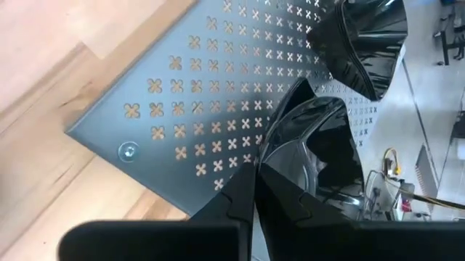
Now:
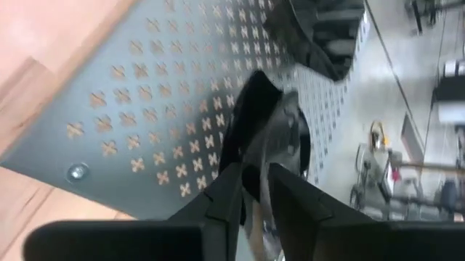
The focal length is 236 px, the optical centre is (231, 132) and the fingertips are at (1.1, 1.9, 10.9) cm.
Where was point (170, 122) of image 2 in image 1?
[214, 118]
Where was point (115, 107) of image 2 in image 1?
[168, 95]
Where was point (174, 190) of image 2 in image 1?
[208, 183]
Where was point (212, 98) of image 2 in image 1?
[254, 101]
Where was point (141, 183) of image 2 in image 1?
[181, 171]
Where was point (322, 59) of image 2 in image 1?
[362, 75]
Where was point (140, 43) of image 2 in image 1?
[198, 38]
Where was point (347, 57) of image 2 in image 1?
[385, 78]
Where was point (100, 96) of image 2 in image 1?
[157, 83]
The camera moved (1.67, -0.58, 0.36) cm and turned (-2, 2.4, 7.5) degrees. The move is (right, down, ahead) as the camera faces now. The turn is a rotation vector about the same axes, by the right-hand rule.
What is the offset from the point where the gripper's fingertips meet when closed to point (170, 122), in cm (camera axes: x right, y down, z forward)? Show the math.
In image 1: (214, 118)
Lens distortion: small
Without the rotation = (214, 118) rotated by (2, -2.4, -7.5) degrees = (202, 113)
Shift in x = 202 − 170 = 32 px
Pixels from centre = 202 − 231 = -29 px
Depth = (focal length × move right − pixels from centre × move ahead) ÷ shift = (236 × 1.67 − (-29) × 0.36) ÷ 32 = (394.12 − (-10.44)) ÷ 32 = 404.56 ÷ 32 = 12.6 cm
Right of the camera = (x − centre x) × depth ÷ focal length = (170 − 231) × 12.6 ÷ 236 = -3.3 cm
Down from the camera = (y − centre y) × depth ÷ focal length = (122 − 132) × 12.6 ÷ 236 = -0.5 cm
From the fingertips = (right, down, depth) − fingertips = (-3.3, -0.5, 12.6) − (1.1, 1.9, 10.9) = (-4.4, -2.4, 1.7) cm
Would closing now pinch that exact spot? no
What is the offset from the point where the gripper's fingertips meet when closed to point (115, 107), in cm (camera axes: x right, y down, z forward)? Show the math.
In image 1: (168, 95)
Lens distortion: small
Without the rotation = (168, 95) rotated by (2, -2.4, -7.5) degrees = (152, 95)
Shift in x = 152 − 115 = 37 px
Pixels from centre = 152 − 231 = -79 px
Depth = (focal length × move right − pixels from centre × move ahead) ÷ shift = (236 × 1.67 − (-79) × 0.36) ÷ 37 = (394.12 − (-28.44)) ÷ 37 = 422.56 ÷ 37 = 11.4 cm
Right of the camera = (x − centre x) × depth ÷ focal length = (115 − 231) × 11.4 ÷ 236 = -5.6 cm
Down from the camera = (y − centre y) × depth ÷ focal length = (107 − 132) × 11.4 ÷ 236 = -1.2 cm
From the fingertips = (right, down, depth) − fingertips = (-5.6, -1.2, 11.4) − (1.1, 1.9, 10.9) = (-6.7, -3.1, 0.5) cm
Would closing now pinch that exact spot? no
